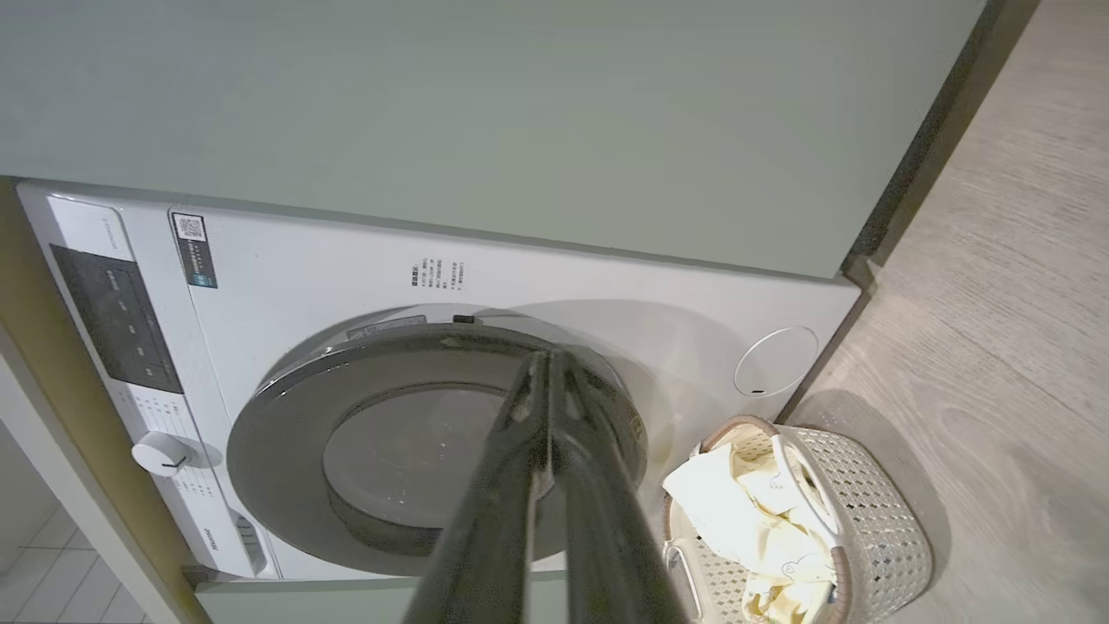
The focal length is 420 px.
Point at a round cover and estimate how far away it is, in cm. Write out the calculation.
Pixel: (775, 361)
Opposite edges: (733, 379), (817, 345)
Size in the image = √((817 - 733)² + (379 - 345)²) = 91 px
True size ≈ 11.5 cm
Distance = focal length · true size / size in the image = 420 · 11.5 / 91 = 53.1 cm
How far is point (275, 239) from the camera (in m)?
0.353
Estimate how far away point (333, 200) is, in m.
0.344
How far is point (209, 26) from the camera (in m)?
0.270
